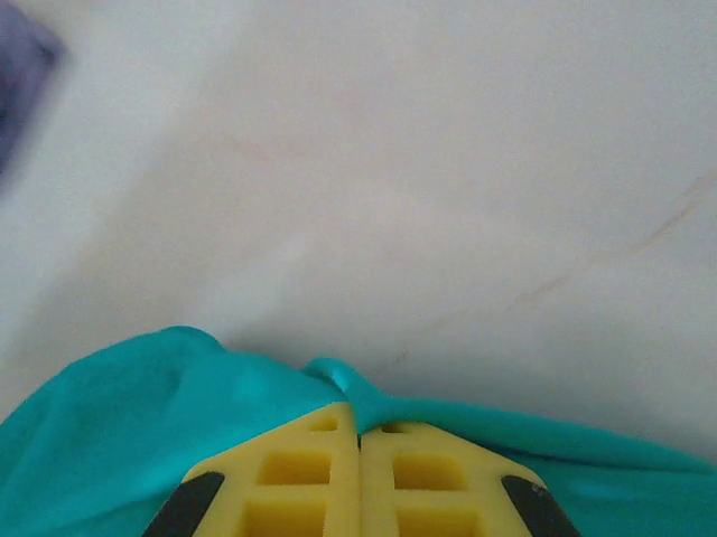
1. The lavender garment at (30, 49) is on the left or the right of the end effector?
left
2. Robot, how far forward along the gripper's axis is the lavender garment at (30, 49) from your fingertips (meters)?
0.280
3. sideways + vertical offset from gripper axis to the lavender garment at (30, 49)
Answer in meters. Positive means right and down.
(-0.238, -0.072)
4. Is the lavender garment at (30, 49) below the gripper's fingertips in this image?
no
